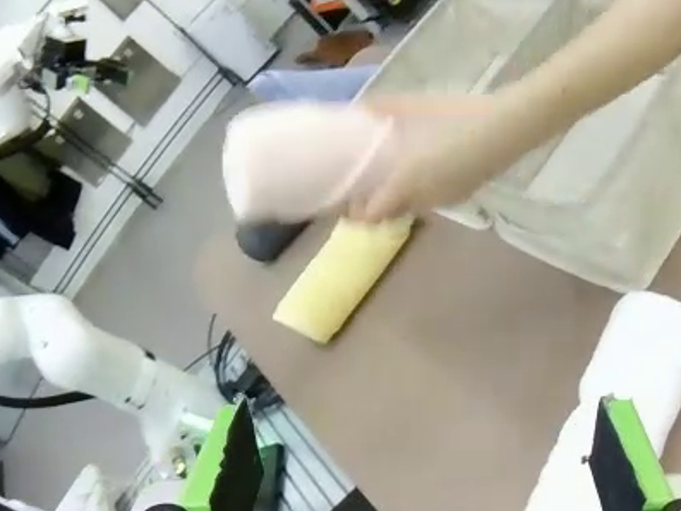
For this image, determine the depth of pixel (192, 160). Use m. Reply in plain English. From where the picture was taken, pixel (192, 160) is about 4.22 metres away.
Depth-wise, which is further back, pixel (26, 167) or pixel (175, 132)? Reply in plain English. Checking pixel (26, 167) against pixel (175, 132), the farther from the camera turns out to be pixel (175, 132).
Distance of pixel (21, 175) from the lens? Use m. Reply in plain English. The range from the camera to pixel (21, 175) is 3.76 metres.
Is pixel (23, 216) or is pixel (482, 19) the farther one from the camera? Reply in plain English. Of the two, pixel (23, 216) and pixel (482, 19), the farther is pixel (23, 216).
